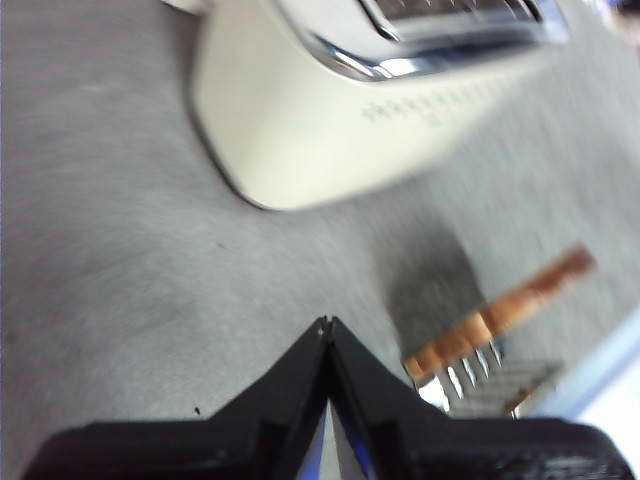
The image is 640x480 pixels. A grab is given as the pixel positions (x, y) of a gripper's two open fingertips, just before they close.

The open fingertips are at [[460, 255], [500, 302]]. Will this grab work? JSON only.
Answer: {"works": false, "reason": "finger_hits_object"}

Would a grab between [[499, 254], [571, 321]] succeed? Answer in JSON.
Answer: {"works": true}

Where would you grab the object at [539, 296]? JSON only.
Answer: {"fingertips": [[496, 276], [537, 322]]}

